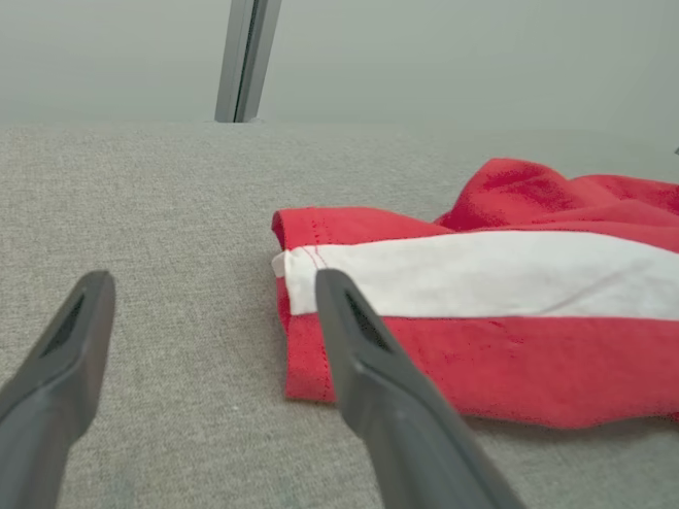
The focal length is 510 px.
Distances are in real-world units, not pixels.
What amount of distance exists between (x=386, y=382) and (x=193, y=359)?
11.4 centimetres

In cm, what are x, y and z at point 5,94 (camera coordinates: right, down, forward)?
(-38.1, -18.7, 51.2)

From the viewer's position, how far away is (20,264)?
186 mm

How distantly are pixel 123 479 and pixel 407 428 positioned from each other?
0.102 meters

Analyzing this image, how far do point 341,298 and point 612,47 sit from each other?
1013mm

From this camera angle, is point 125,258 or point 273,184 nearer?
point 125,258

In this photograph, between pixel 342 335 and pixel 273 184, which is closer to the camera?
pixel 342 335

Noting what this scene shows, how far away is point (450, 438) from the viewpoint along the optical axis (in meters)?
0.073

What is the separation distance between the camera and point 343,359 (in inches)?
3.45

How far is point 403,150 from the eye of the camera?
0.396 meters

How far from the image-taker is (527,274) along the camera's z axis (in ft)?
0.629

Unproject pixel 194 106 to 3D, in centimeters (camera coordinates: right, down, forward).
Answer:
(-19.0, -19.8, 64.5)

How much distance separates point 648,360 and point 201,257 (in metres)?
0.171

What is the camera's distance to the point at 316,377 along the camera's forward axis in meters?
0.169

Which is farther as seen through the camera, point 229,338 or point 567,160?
point 567,160

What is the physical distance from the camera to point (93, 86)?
0.560 metres

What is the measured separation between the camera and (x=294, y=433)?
0.167m
